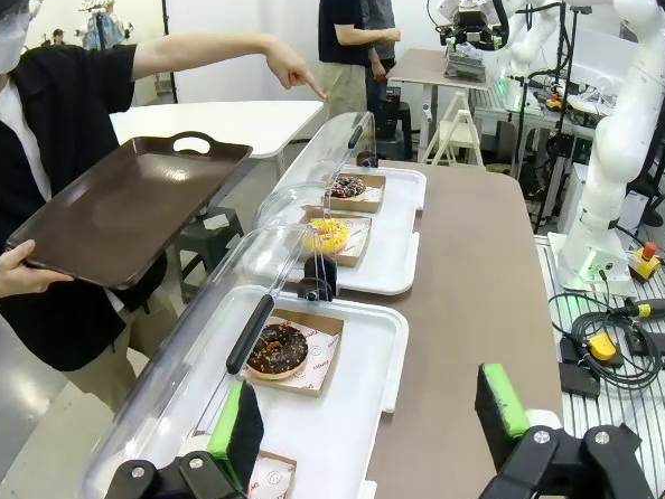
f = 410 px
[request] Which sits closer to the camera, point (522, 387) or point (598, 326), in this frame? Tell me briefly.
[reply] The closer one is point (522, 387).
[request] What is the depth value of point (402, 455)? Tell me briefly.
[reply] Its depth is about 448 mm.
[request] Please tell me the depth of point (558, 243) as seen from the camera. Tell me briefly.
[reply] 1013 mm from the camera.
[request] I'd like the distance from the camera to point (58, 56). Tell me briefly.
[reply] Around 495 mm.
